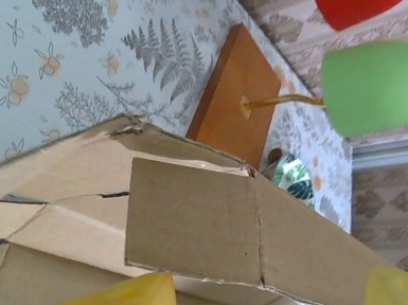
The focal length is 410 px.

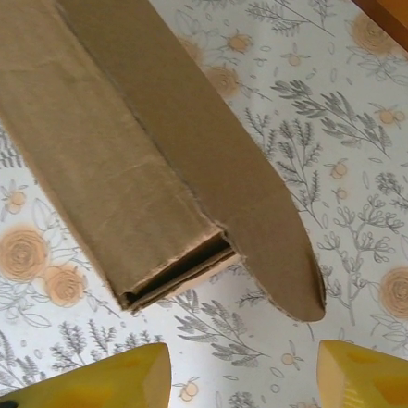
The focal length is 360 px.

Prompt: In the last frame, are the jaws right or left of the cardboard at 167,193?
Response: right

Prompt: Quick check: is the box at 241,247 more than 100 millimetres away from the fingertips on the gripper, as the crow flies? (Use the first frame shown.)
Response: no

